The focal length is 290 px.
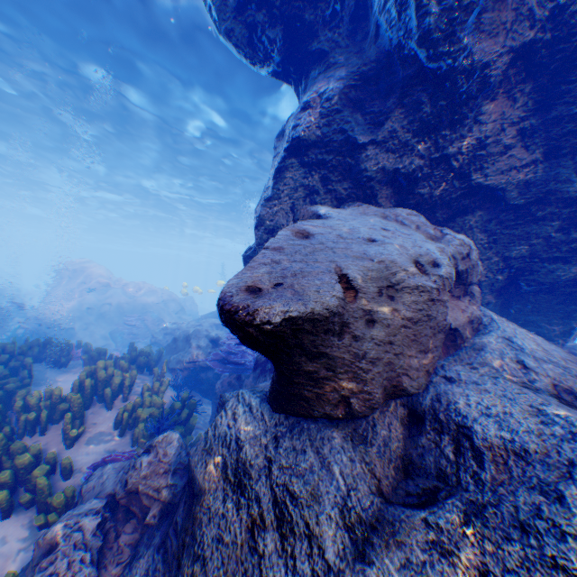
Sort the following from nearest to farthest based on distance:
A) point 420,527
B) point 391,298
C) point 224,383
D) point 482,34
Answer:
1. point 420,527
2. point 391,298
3. point 482,34
4. point 224,383

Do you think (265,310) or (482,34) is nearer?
(265,310)

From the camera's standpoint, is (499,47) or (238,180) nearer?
(499,47)

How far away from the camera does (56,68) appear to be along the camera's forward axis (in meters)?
12.1

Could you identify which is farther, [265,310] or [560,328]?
[560,328]

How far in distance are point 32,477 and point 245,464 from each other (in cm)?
398

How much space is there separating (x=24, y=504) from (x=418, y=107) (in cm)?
748

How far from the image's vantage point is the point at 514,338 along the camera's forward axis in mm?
3699

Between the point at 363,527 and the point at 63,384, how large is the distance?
25.5ft

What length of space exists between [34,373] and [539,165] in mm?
11001

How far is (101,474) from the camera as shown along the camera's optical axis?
4082 millimetres

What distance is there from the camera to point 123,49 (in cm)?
1074

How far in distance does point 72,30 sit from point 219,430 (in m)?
14.6

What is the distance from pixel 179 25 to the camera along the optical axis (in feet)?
31.3

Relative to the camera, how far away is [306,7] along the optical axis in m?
4.39

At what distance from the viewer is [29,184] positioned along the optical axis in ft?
91.7

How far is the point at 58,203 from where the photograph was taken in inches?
1335

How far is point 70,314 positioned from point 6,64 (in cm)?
1180

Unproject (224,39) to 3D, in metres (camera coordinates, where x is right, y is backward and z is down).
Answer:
(-1.05, -4.78, -4.13)

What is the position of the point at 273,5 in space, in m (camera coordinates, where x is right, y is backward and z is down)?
(-0.22, -4.35, -4.26)

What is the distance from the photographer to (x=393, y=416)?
96.0 inches

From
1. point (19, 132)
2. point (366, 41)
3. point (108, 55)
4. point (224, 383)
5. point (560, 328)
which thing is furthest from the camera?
point (19, 132)

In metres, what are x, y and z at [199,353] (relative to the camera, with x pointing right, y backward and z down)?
(-2.67, -8.69, 1.97)
